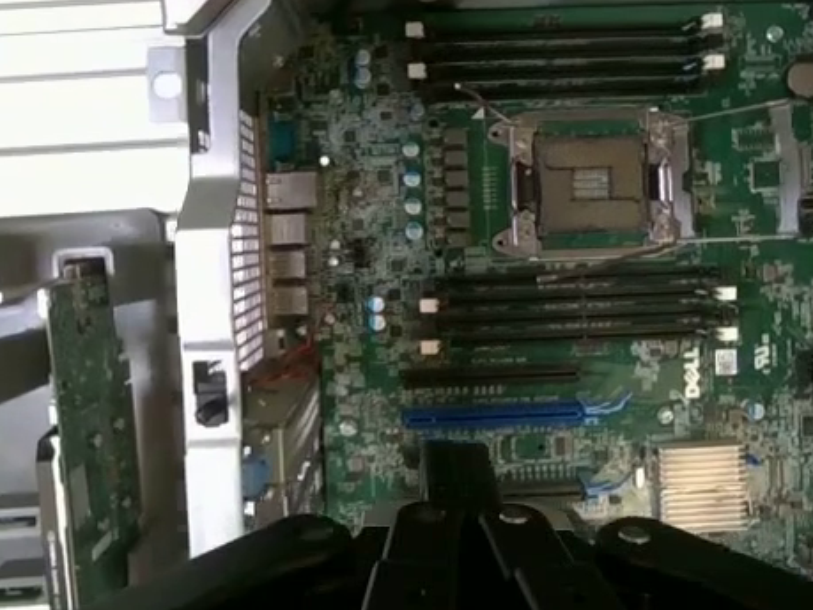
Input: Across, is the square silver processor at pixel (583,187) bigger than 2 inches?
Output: yes
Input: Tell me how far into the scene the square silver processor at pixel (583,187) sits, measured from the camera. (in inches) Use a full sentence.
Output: The depth of the square silver processor at pixel (583,187) is 14.0 inches.
